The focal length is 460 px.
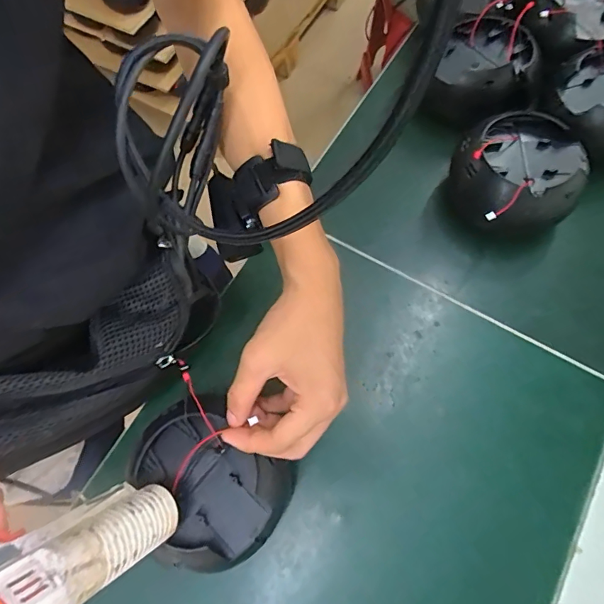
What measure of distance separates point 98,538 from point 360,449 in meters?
0.237

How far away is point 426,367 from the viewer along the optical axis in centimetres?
46.5

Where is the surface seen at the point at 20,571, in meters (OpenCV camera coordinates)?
(-0.146, 0.139, 0.256)

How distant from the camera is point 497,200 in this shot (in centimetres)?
43.8

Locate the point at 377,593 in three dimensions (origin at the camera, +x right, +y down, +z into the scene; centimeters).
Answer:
(6.3, 23.8, 40.3)

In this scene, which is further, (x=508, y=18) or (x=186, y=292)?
(x=508, y=18)

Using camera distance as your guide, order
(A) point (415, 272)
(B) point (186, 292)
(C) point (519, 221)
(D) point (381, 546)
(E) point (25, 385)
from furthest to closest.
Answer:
(A) point (415, 272), (C) point (519, 221), (D) point (381, 546), (B) point (186, 292), (E) point (25, 385)

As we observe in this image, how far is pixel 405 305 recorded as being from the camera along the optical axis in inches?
19.25

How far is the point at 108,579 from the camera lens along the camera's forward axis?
0.289 m

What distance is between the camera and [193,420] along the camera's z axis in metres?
0.388

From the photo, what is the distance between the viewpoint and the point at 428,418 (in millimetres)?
451

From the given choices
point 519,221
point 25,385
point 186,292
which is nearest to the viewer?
point 25,385

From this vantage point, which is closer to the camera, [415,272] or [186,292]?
[186,292]

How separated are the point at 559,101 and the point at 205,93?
0.401 m

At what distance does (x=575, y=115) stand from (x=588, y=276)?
0.570 ft

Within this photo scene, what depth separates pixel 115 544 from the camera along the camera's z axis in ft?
0.965

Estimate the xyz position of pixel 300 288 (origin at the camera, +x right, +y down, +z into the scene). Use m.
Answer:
(0.000, -0.010, 0.318)

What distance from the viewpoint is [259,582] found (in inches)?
16.72

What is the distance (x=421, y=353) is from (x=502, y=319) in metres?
0.094

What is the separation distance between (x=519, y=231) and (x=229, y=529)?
0.386 m

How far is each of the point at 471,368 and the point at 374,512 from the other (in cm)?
16.4

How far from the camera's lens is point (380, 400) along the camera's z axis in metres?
0.460
